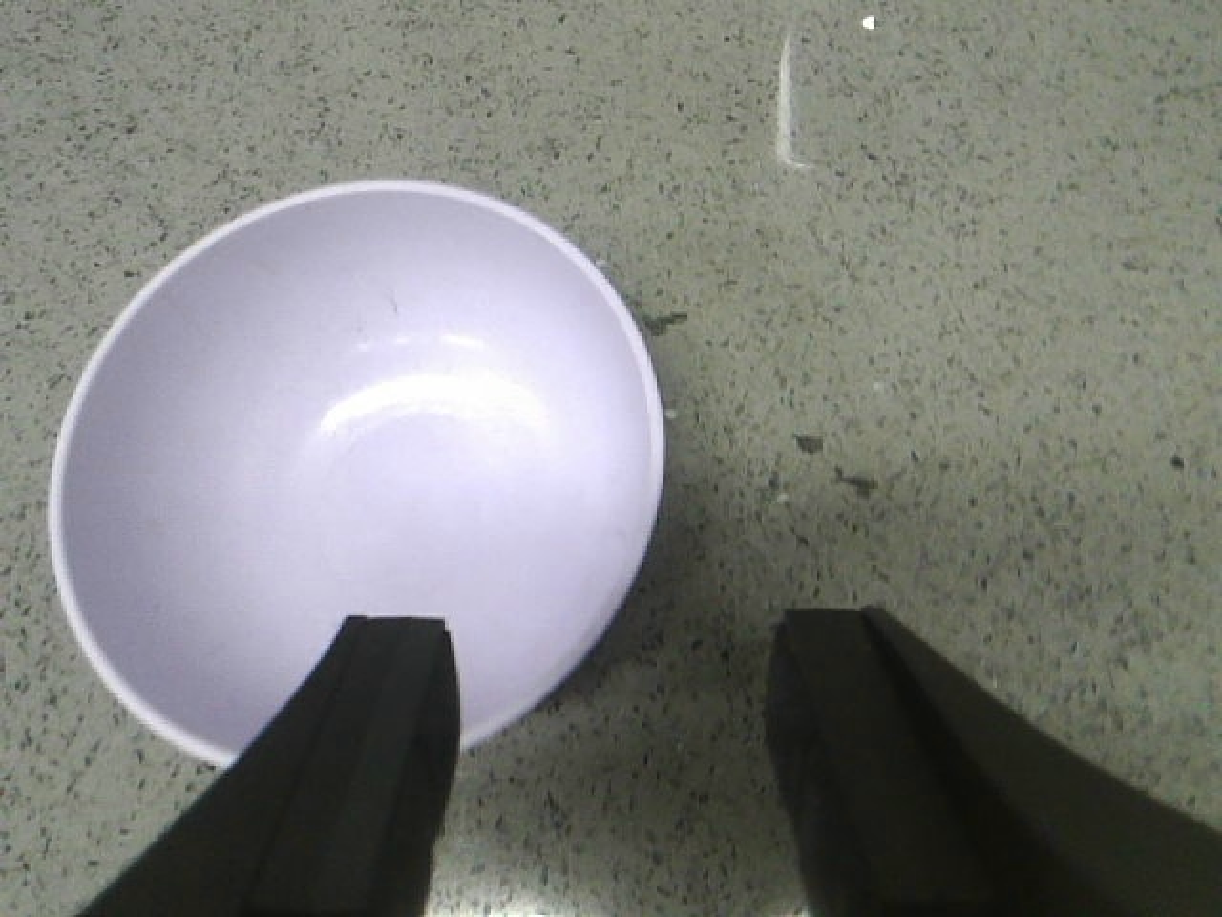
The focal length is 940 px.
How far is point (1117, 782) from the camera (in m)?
0.077
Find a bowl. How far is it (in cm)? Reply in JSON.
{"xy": [375, 402], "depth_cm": 25.9}
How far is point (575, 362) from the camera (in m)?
0.235
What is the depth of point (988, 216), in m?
0.283
